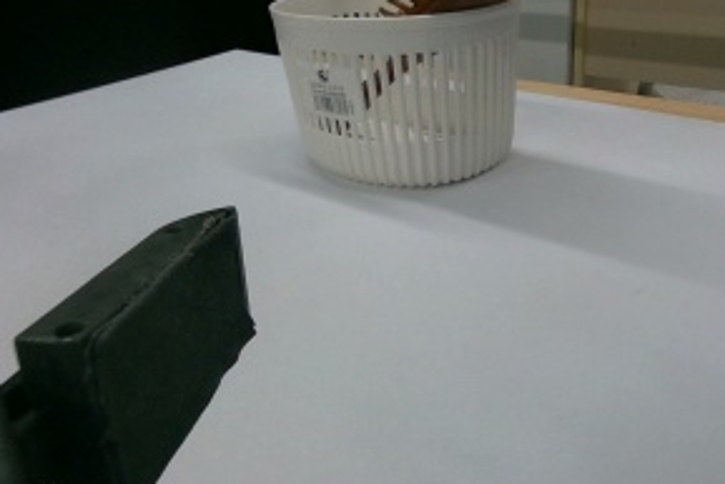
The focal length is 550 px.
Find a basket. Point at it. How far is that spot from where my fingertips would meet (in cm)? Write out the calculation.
Where the fingertips would meet: pixel (490, 224), depth ≈ 11.2 cm
Basket: pixel (402, 81), depth ≈ 29.2 cm
Forward = object depth - fingertip depth = 29.2 - 11.2 = 18.0 cm
Right of the fingertips ≈ -3.3 cm
Down from the fingertips ≈ -6.6 cm
Total distance = √(forward² + right² + down²) = √(18.0² + (-3.3)² + (-6.6)²) = 19.5 cm
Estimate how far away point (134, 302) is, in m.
0.064
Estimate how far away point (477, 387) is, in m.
0.188
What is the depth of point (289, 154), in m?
0.385
